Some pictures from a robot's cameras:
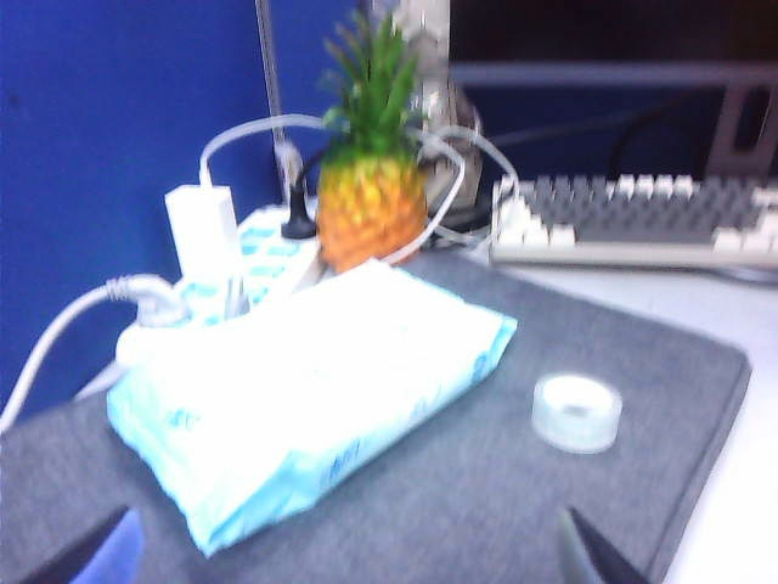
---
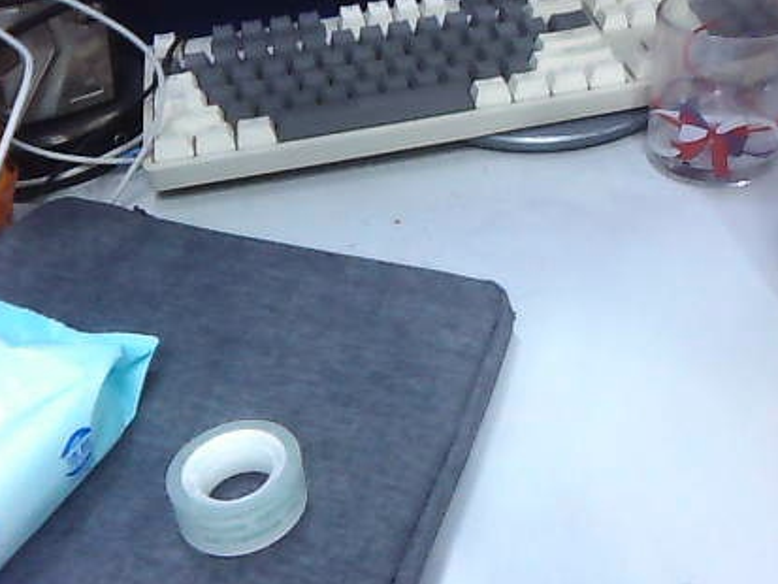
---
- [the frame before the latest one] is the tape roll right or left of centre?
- Right
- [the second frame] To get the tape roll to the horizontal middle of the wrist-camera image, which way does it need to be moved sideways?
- Right
